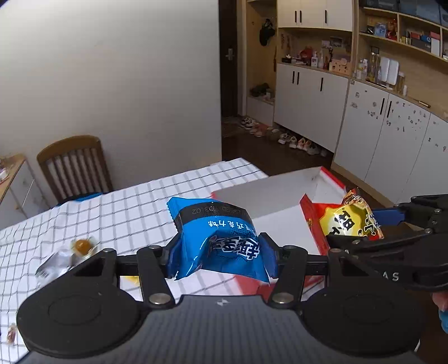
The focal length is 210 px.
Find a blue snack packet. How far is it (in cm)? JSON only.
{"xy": [218, 239], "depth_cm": 12.8}
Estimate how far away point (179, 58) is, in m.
1.007
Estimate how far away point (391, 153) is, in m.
1.321
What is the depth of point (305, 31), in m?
1.756
